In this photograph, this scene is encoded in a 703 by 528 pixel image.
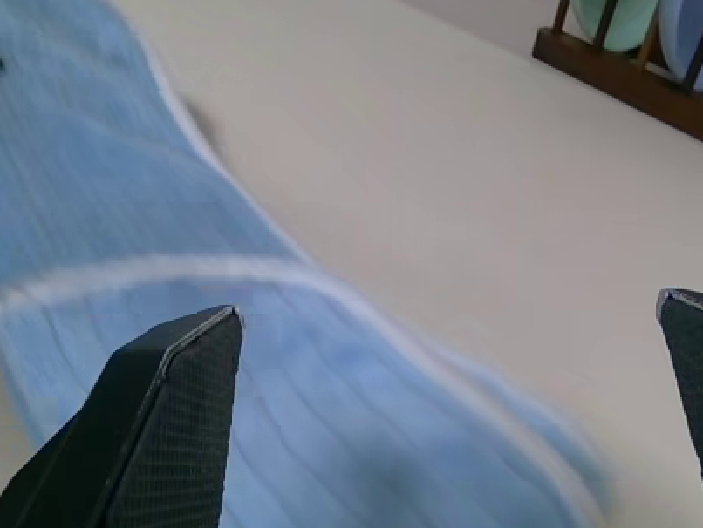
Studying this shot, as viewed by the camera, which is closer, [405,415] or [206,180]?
[405,415]

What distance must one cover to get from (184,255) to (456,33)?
1.244 ft

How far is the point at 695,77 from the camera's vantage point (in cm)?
42.3

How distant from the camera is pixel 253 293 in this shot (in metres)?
0.207

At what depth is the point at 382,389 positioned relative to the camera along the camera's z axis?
0.609ft

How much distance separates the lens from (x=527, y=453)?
0.173m

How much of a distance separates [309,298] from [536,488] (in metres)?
0.089

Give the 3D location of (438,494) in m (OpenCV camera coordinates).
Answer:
(0.021, 0.055, 0.160)

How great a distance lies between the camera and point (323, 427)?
174 millimetres

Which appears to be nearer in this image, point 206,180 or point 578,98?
point 206,180

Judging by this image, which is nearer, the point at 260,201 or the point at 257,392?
the point at 257,392

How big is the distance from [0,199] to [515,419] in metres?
0.184

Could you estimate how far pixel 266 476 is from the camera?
16.3 cm

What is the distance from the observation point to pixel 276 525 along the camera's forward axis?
15.3cm

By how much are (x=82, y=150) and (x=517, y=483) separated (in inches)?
7.63

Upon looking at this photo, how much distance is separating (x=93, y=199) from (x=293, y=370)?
0.102 m

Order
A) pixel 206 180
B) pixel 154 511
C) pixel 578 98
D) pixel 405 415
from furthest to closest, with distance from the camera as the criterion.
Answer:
1. pixel 578 98
2. pixel 206 180
3. pixel 405 415
4. pixel 154 511

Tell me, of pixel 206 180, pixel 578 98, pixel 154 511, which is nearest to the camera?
pixel 154 511

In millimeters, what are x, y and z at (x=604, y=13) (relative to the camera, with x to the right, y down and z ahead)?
(170, -168, 456)

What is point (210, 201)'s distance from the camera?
0.250 m

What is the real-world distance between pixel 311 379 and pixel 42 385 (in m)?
0.072

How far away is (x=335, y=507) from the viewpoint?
0.156 meters

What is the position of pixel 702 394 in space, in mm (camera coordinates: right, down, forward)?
(46, 17, 88)
